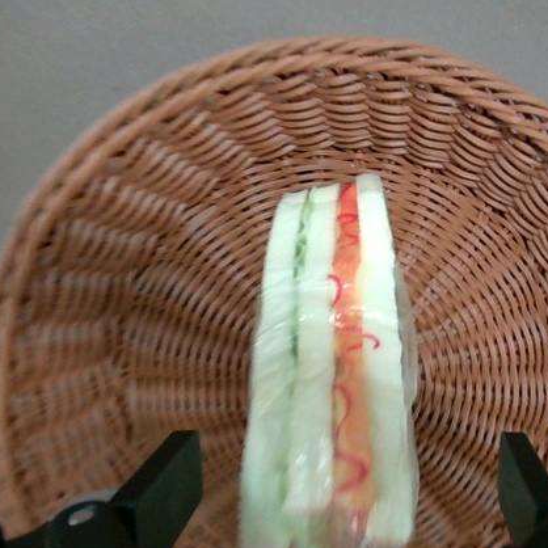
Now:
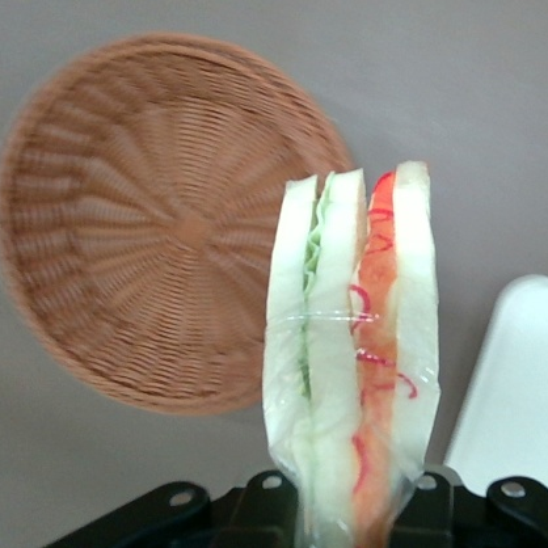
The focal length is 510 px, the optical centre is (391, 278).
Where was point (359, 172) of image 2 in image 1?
moved
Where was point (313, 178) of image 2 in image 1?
moved
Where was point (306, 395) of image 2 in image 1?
moved
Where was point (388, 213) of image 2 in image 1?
moved
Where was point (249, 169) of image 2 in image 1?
[467, 301]
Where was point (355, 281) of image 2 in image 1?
moved
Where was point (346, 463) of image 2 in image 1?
moved
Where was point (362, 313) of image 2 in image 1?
moved
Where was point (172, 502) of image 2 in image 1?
on the gripper
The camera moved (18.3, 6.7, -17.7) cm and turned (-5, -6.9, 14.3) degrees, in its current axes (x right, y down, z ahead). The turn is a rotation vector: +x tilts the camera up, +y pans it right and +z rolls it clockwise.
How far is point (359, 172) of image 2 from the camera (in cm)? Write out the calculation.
Match in image 1: it moved, so can't triangulate
Estimated depth ≈ 18.0 cm
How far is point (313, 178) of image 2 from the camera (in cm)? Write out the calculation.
Match in image 1: it moved, so can't triangulate
Estimated depth ≈ 17.9 cm
